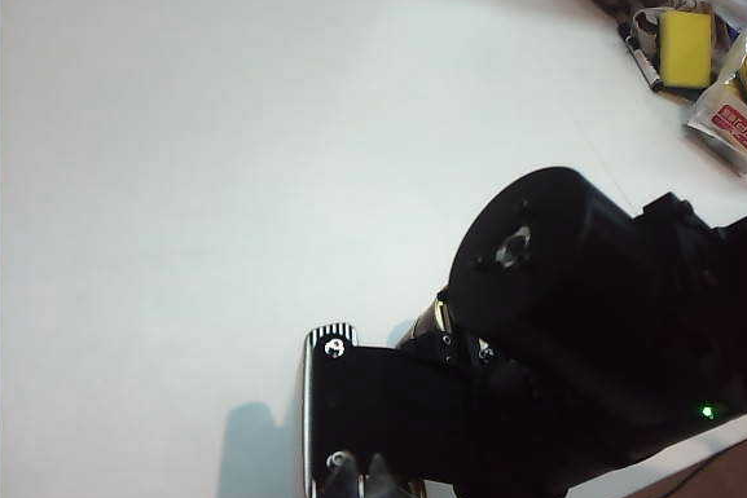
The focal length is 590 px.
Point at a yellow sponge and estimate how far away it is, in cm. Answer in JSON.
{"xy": [685, 34], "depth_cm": 84.1}
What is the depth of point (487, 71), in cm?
67.5
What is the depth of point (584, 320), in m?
0.165
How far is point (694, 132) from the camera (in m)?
0.822
